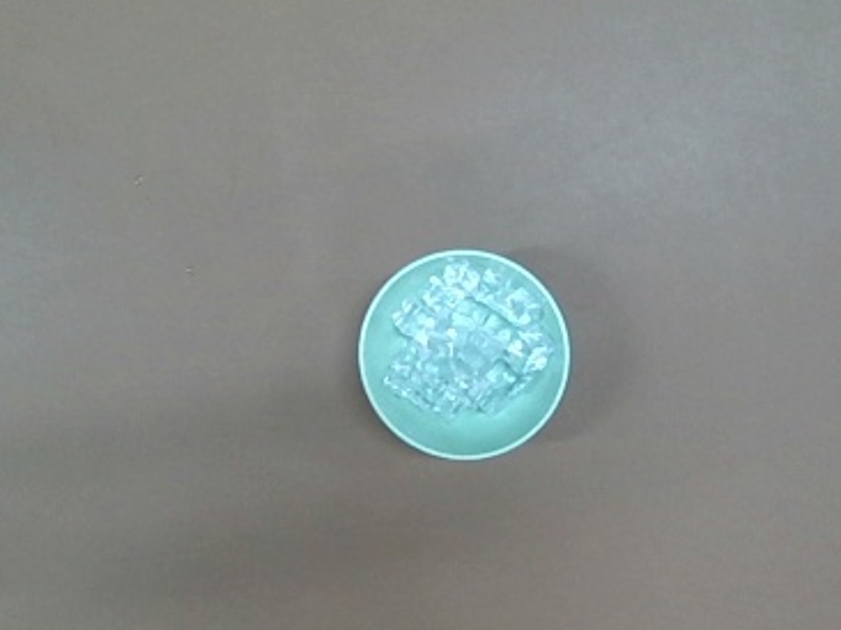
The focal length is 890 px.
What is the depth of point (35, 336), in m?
0.635
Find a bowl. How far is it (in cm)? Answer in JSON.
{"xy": [387, 396], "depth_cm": 60.0}
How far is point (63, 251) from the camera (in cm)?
62.3
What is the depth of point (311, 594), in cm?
66.3
